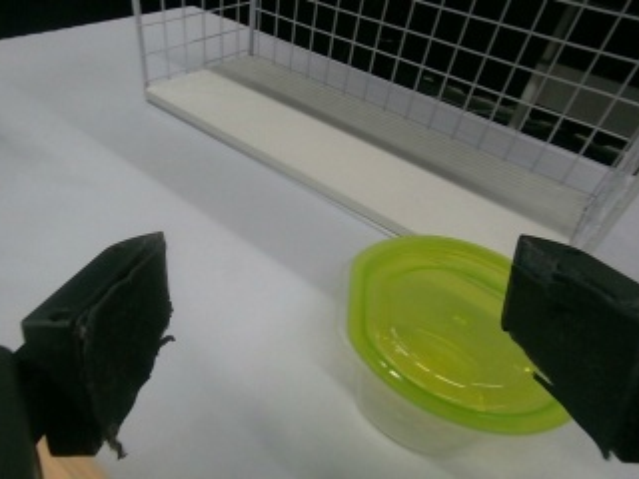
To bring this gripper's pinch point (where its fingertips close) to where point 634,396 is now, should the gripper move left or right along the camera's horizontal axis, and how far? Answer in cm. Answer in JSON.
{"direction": "right", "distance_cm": 4.5}

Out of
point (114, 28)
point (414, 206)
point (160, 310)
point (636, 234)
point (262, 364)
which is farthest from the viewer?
point (114, 28)

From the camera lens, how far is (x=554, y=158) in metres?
0.443

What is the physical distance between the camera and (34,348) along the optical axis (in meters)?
0.058

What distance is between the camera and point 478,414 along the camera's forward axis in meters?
0.160

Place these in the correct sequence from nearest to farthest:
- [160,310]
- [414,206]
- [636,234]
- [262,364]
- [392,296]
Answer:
[160,310], [392,296], [262,364], [414,206], [636,234]

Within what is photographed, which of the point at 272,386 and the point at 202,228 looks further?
the point at 202,228

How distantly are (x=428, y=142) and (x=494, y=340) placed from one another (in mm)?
258

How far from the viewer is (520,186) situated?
37.8 cm

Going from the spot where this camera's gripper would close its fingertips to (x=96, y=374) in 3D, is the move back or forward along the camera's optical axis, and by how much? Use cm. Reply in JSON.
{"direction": "back", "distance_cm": 5.0}

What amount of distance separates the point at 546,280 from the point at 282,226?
0.242 m

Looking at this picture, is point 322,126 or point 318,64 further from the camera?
point 318,64

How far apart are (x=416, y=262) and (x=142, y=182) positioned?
0.222 metres

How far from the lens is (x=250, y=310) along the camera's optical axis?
25.6 centimetres

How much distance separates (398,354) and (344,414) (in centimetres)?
6.1

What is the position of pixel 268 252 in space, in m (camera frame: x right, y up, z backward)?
(-0.035, -0.009, -0.294)

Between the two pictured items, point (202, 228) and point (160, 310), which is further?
point (202, 228)

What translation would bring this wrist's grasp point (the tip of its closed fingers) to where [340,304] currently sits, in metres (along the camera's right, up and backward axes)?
(0.011, -0.034, -0.157)

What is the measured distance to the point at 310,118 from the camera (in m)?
0.417

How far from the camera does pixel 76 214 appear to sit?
293 millimetres

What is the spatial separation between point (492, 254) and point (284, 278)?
0.123 m

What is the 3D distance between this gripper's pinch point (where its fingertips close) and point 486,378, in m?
0.104

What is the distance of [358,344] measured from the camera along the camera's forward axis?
17.7 cm

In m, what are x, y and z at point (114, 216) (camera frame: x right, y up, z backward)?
(-0.144, 0.016, -0.296)

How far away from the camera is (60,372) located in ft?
0.195

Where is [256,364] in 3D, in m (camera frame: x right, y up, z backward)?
(-0.034, -0.067, -0.230)
